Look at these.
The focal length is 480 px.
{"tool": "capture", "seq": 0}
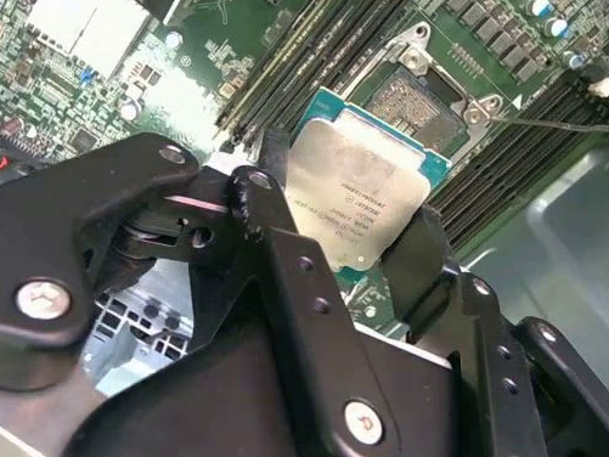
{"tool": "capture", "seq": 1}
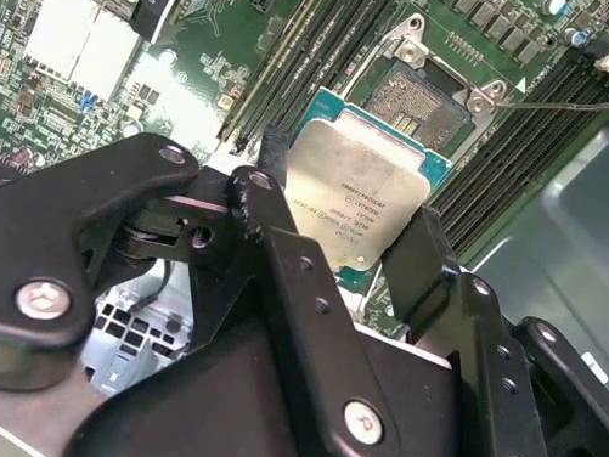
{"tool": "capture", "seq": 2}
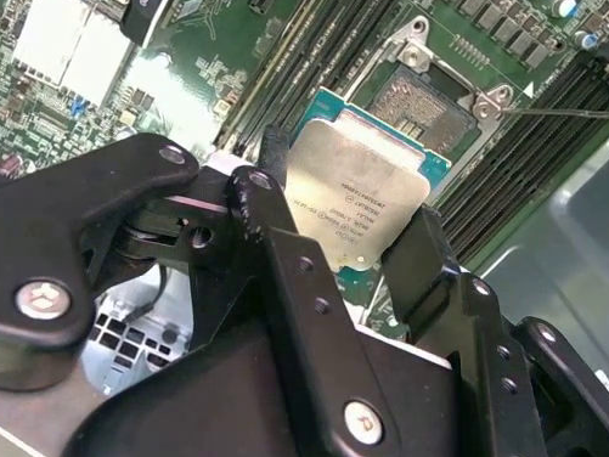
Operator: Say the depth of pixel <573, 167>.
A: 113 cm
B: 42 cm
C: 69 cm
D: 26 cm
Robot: D
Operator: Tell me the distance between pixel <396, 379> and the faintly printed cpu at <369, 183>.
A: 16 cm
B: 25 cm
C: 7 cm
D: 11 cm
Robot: C
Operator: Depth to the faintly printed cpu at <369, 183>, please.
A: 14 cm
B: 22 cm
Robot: A
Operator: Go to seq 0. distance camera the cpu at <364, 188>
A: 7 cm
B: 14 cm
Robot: B
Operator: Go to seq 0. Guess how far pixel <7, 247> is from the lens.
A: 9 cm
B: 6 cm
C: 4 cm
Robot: B
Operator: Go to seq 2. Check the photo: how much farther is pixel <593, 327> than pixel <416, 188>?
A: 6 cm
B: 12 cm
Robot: A
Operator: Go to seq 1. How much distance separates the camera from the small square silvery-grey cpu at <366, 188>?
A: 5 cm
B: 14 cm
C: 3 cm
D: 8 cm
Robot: B
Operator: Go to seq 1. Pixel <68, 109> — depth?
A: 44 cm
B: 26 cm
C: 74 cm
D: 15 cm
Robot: B
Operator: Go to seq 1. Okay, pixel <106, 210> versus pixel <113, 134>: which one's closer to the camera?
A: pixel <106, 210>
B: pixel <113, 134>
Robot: A
